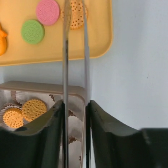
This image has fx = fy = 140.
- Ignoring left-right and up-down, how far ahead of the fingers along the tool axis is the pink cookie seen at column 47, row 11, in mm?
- approx. 177 mm
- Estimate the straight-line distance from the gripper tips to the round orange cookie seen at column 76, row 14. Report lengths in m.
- approx. 0.164 m
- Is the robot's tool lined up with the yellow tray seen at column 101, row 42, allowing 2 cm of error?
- nope
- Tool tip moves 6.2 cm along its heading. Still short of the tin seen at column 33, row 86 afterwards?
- yep
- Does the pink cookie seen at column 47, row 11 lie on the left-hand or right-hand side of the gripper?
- left
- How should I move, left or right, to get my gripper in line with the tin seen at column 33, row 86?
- left
